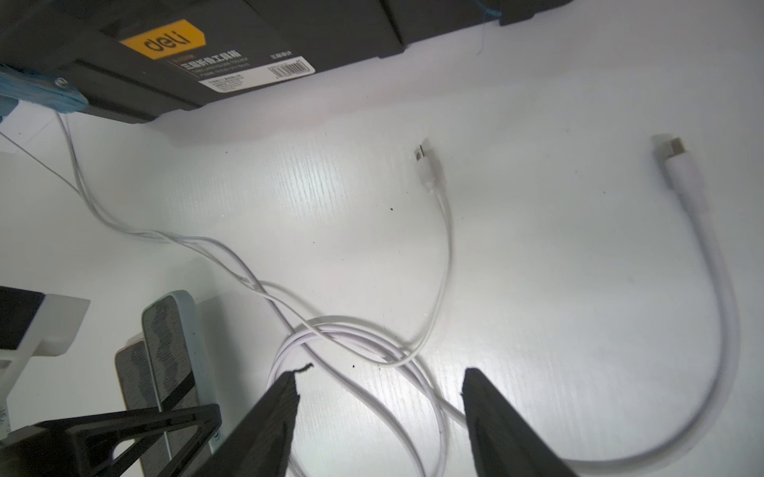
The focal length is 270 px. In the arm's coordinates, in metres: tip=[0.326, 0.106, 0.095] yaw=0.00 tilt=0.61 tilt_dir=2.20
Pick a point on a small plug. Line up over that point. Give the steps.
Small plug: at (427, 165)
Where the gripper would land: (428, 324)
Offset right in the image ≈ 0.000 m
Offset up in the image ≈ 0.092 m
Image right, in the arm's axes = (cos(yaw), sin(yaw)) = (cos(0.00), sin(0.00)) = (1.000, 0.000)
Image up, in the arm's axes = (-sin(yaw), cos(yaw)) = (0.000, 1.000)
Move = offset right * image right + offset up * image up = 0.000 * (1.000, 0.000) + 0.092 * (0.000, 1.000) = (0.000, 0.092) m
New position = tip + move = (0.326, 0.106) + (0.000, 0.092) = (0.326, 0.198) m
Length of the move = sqrt(0.000^2 + 0.092^2) = 0.092 m
Already lined up (within 0.02 m)? 0.092 >= 0.02, so no
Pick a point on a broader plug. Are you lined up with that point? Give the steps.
Broader plug: at (673, 150)
Where the gripper would land: (428, 324)
Offset right in the image ≈ 0.114 m
Offset up in the image ≈ 0.089 m
Image right, in the arm's axes = (cos(yaw), sin(yaw)) = (cos(0.00), sin(0.00)) = (1.000, 0.000)
Image up, in the arm's axes = (-sin(yaw), cos(yaw)) = (0.000, 1.000)
Move = offset right * image right + offset up * image up = 0.114 * (1.000, 0.000) + 0.089 * (0.000, 1.000) = (0.114, 0.089) m
New position = tip + move = (0.326, 0.106) + (0.114, 0.089) = (0.440, 0.195) m
Length of the move = sqrt(0.114^2 + 0.089^2) = 0.145 m
Lined up (within 0.02 m)? 0.145 >= 0.02, so no
